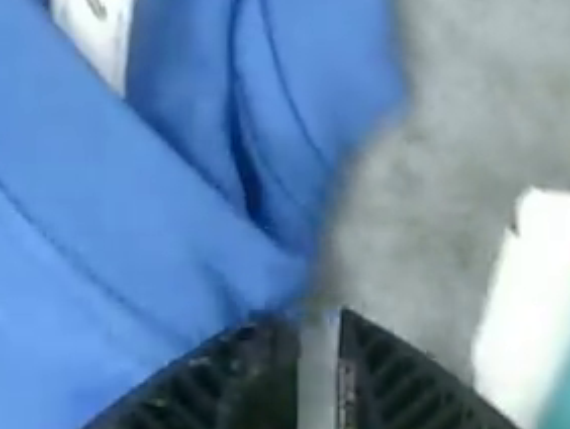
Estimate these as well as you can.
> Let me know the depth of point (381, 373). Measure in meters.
0.120 metres
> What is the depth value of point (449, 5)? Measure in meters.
0.130 metres
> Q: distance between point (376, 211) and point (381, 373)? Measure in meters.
0.029 metres
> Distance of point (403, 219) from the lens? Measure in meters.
0.140 metres
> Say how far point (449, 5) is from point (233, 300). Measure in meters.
0.053 metres
